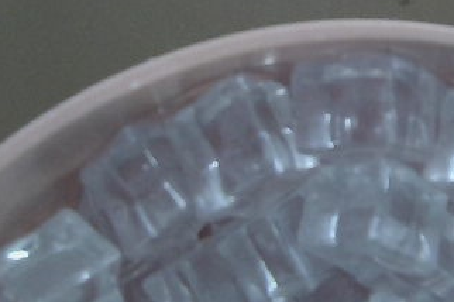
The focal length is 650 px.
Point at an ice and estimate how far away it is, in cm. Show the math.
Location: (358, 102)
Endpoints: (294, 99), (437, 110)
Size in the image = √((437 - 294)² + (110 - 99)²) = 143 px
Real size ≈ 3.7 cm
Depth = focal length × real size / size in the image = 650 × 3.7 / 143 = 16.8 cm
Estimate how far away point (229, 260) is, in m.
0.152
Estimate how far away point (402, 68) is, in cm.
17.0
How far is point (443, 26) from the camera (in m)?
0.216
